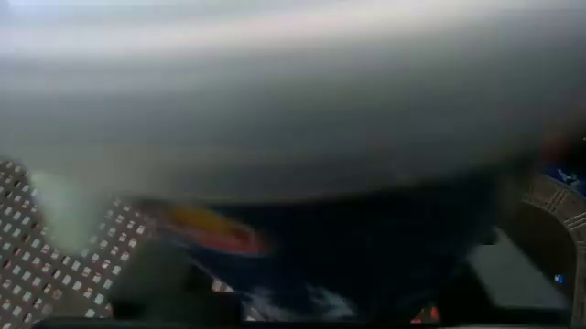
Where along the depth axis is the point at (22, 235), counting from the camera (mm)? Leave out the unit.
246
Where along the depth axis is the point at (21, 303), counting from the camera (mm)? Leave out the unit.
223
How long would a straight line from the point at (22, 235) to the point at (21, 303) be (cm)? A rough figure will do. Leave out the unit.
6
